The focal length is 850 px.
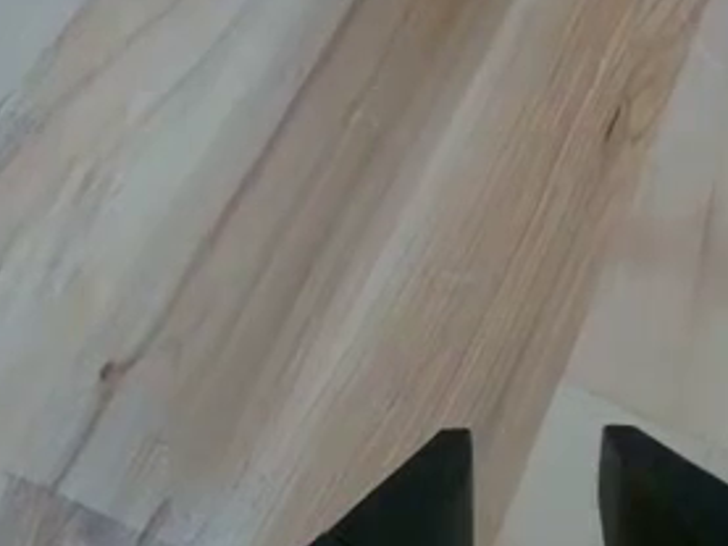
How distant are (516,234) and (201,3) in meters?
0.092

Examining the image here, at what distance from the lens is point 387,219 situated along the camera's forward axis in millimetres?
182

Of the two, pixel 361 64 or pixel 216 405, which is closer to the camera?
pixel 216 405

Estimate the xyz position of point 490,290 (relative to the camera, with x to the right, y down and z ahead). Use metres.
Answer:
(0.026, 0.004, 0.175)

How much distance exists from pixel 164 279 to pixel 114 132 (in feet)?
0.121

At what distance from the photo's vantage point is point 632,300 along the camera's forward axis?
174mm

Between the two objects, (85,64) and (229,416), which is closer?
(229,416)

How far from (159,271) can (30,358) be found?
0.094ft

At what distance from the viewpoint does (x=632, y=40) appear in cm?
20.4

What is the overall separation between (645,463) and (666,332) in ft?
0.285

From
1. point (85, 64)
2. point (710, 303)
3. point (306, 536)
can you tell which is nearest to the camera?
point (306, 536)

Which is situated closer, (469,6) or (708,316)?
(708,316)

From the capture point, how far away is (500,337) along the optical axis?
170mm

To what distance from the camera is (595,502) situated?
0.155m

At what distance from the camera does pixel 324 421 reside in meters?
0.163

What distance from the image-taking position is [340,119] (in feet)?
0.632

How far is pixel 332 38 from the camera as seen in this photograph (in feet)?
0.663

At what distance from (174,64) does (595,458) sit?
0.125 m

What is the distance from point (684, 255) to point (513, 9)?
0.244 feet

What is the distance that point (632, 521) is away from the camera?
0.089 m

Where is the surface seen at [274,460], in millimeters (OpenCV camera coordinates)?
(-16, 35, 159)

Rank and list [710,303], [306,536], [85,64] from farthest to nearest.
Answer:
1. [85,64]
2. [710,303]
3. [306,536]

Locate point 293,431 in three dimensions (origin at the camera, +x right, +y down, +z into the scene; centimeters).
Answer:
(-1.3, 3.0, 16.2)
